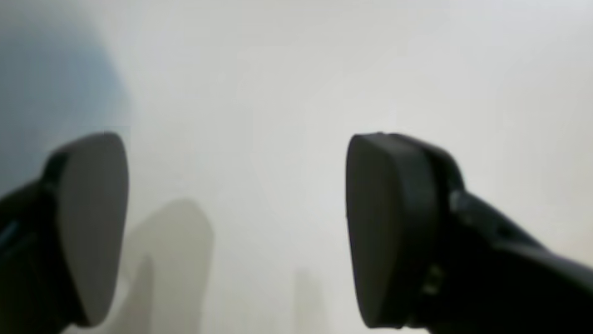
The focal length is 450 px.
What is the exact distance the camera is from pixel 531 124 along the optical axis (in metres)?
0.22

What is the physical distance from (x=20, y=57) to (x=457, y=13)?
0.19m

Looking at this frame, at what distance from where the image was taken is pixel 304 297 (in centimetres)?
18.5

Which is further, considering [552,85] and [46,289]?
[552,85]

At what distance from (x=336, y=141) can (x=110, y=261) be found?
0.391ft

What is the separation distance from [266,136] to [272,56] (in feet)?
0.12

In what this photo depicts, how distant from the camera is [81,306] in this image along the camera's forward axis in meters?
0.08

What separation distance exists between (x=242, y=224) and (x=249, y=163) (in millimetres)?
25

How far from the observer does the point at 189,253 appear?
0.583 feet

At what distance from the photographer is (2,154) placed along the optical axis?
0.552ft

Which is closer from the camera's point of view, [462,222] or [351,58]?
[462,222]

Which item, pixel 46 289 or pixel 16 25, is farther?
pixel 16 25

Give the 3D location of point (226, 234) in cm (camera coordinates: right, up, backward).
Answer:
(-2.9, -2.8, -18.2)

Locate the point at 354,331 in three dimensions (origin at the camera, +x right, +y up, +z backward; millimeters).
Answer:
(23, -68, -187)

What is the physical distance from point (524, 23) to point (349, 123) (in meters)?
0.10

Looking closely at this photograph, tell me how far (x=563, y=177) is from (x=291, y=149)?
0.410ft

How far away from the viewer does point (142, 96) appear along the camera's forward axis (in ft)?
0.60

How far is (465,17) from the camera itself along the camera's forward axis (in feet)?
0.72

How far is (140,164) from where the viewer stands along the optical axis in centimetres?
17.9

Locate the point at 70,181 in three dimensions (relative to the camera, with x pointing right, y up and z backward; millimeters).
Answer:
(-43, -3, -81)

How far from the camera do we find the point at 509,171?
21.3 centimetres
